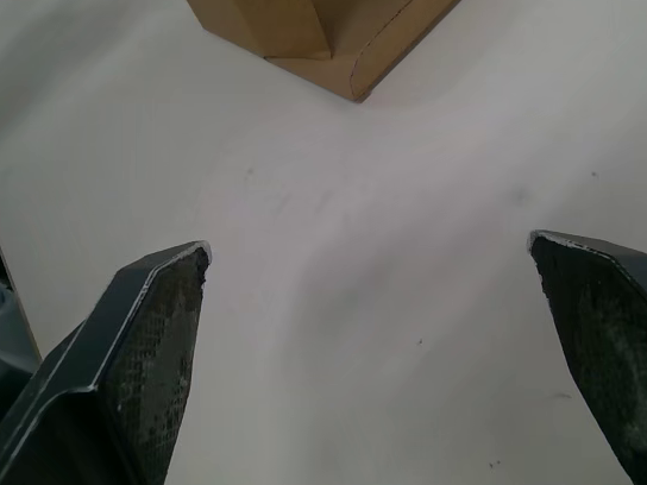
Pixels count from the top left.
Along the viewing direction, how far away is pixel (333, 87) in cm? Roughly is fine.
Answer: 20
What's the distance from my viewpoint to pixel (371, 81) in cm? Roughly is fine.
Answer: 19
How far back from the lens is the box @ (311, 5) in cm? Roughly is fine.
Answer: 18
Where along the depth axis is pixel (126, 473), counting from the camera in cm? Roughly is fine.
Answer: 6
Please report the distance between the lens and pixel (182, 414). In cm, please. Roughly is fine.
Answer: 8
